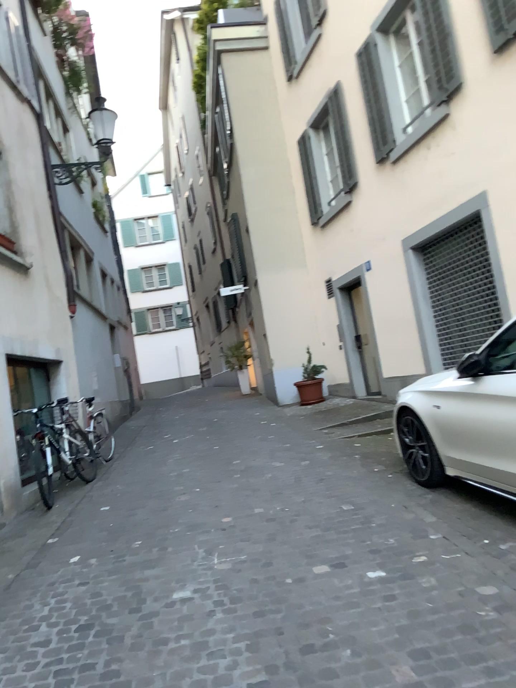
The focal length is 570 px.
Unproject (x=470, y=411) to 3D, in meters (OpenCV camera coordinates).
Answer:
(1.37, 0.48, 3.64)

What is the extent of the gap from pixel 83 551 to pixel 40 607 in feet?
2.76

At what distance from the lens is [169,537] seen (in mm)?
4191

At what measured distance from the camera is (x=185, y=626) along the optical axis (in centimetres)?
283

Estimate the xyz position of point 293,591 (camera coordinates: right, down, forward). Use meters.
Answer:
(0.19, 1.36, 3.05)

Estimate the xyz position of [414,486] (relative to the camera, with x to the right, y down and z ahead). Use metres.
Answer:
(1.26, 1.21, 4.58)

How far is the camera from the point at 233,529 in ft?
13.7

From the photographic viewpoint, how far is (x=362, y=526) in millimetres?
3873

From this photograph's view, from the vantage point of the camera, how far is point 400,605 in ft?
9.04

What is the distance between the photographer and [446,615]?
2.61 metres

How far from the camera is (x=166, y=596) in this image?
3193 mm

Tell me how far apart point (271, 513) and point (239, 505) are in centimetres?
42

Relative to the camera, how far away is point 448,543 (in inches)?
134

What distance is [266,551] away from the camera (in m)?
3.68
